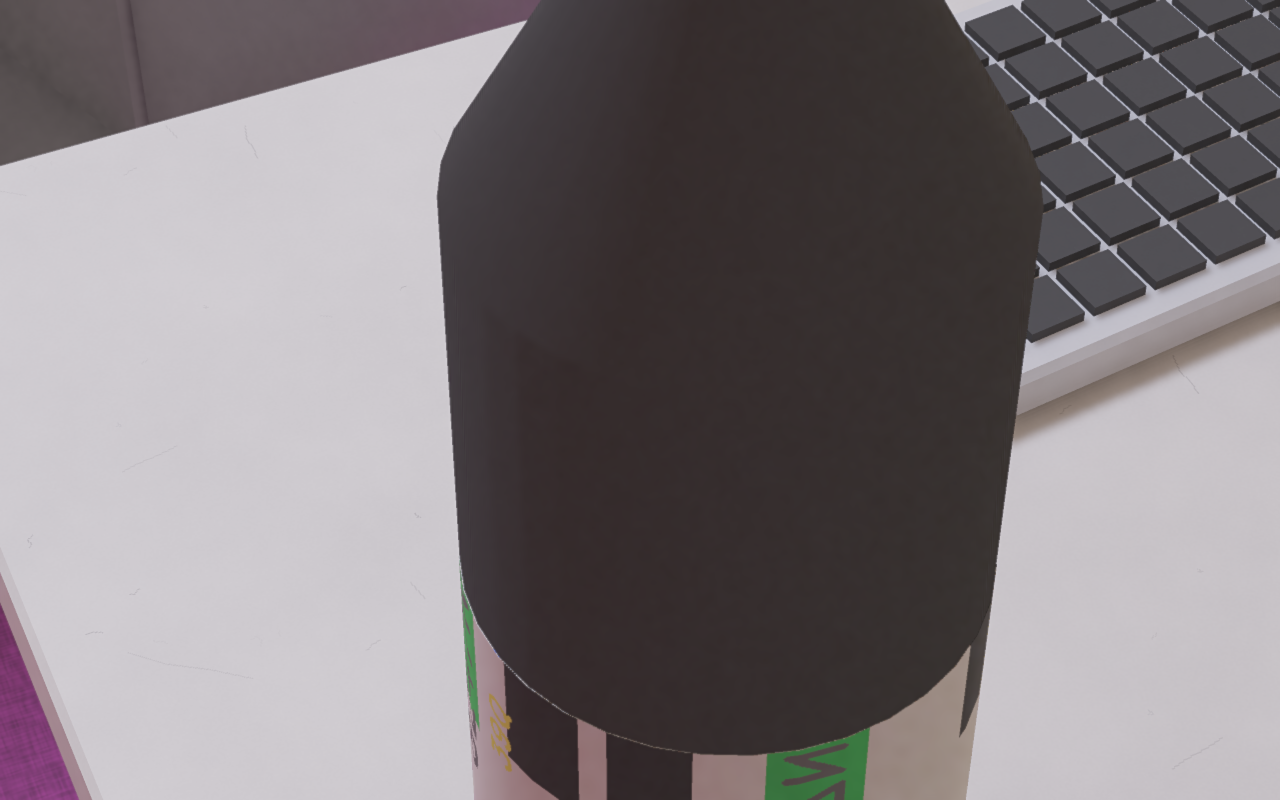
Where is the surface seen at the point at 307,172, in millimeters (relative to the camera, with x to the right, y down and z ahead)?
(-89, -61, 781)

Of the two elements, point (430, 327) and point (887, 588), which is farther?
point (430, 327)

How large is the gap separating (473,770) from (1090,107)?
1.102 feet

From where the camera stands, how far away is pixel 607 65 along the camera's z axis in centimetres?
38.5

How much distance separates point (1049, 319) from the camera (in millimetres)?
716

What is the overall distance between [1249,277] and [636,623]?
1.137ft

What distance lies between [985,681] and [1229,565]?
70 mm

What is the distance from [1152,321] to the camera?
72.1 centimetres

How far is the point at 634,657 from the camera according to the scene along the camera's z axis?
433 mm

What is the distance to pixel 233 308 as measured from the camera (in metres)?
0.743

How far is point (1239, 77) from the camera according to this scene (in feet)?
2.569

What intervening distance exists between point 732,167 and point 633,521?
5.8cm

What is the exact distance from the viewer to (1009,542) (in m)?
0.686

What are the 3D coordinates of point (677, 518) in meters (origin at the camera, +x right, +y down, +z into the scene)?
(0.005, 0.017, 0.409)

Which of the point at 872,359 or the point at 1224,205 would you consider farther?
the point at 1224,205

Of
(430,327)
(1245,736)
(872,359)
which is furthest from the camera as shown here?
(430,327)

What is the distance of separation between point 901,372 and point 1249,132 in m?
0.398

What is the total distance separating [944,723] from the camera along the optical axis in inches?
18.37

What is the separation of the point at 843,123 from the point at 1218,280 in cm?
36.7

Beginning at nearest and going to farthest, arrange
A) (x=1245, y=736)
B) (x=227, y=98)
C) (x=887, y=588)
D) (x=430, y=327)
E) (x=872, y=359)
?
1. (x=872, y=359)
2. (x=887, y=588)
3. (x=1245, y=736)
4. (x=430, y=327)
5. (x=227, y=98)

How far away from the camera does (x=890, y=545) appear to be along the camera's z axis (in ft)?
1.379

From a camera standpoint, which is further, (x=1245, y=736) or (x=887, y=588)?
(x=1245, y=736)

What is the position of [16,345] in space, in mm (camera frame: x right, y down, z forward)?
(-157, -14, 733)
